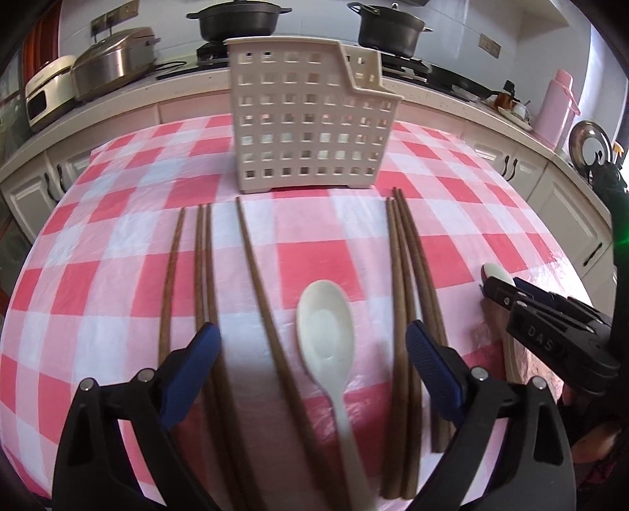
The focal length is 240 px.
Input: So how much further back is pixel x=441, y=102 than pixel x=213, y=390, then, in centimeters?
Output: Approximately 30 centimetres.
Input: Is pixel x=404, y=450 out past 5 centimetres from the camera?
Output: yep
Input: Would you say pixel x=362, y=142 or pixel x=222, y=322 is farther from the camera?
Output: Pixel x=362, y=142 is the more distant one.
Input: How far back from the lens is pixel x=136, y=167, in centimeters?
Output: About 26 centimetres.
